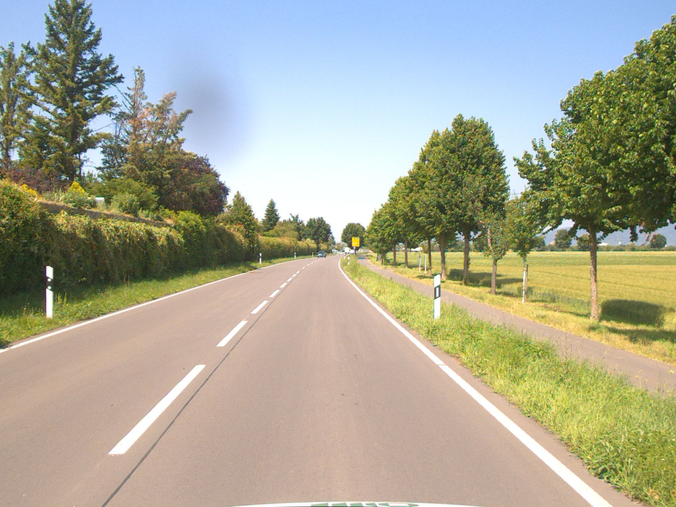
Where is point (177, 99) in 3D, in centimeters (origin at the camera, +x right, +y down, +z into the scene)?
(-971, -887, 4096)

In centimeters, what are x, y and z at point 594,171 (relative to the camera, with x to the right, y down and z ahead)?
(653, -199, 1745)

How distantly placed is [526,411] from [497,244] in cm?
3295

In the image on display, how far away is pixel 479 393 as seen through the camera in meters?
7.50

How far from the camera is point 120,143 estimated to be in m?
42.1

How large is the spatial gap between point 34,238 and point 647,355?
49.3 feet

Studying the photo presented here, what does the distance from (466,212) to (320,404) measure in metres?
39.4

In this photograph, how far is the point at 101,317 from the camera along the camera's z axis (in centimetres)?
1540

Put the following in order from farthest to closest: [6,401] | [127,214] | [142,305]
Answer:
1. [127,214]
2. [142,305]
3. [6,401]

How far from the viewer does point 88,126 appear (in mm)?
37883

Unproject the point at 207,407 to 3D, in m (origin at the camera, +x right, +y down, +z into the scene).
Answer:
(-1.28, 1.45, 6.68)

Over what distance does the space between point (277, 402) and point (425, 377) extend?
90.4 inches

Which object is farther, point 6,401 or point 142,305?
point 142,305

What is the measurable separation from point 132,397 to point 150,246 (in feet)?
70.2

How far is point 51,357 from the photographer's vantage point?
32.7ft

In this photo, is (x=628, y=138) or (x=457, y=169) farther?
(x=457, y=169)

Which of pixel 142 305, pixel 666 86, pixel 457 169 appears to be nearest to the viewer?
pixel 666 86

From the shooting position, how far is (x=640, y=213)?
17.5m

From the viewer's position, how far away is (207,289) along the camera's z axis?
86.6 feet

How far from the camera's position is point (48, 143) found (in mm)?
36209

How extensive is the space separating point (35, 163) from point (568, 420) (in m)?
35.3

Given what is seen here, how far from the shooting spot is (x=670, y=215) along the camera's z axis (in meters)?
16.3

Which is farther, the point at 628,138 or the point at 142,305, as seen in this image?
the point at 142,305
